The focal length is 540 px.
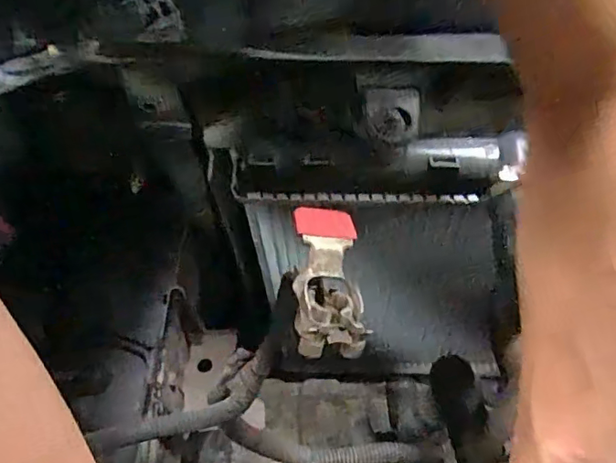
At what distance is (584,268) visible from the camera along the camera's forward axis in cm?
23.4

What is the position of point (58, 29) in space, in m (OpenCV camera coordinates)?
(-0.182, -0.145, 0.421)

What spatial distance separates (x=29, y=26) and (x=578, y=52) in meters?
0.370

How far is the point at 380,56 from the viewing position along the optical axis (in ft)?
1.308

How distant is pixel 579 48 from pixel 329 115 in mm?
220

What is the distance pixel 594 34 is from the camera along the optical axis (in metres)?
0.219

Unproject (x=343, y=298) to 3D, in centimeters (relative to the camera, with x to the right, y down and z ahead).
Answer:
(1.7, 3.2, 24.9)

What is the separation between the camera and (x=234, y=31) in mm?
420

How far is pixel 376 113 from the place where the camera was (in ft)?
1.333

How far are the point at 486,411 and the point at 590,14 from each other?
1.064ft

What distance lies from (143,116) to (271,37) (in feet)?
0.393

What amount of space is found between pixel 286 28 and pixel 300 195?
0.121 meters

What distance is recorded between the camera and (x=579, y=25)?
0.222 meters

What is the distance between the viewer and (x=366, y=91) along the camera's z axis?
40.7 cm

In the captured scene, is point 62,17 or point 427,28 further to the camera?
point 62,17

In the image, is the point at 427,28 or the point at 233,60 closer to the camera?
the point at 427,28

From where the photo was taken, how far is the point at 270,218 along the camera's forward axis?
46.7 cm

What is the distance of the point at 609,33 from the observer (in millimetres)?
215

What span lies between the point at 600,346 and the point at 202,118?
32.6 centimetres

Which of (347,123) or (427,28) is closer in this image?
(427,28)

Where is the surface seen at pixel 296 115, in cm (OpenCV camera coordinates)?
(-0.8, -8.8, 43.0)
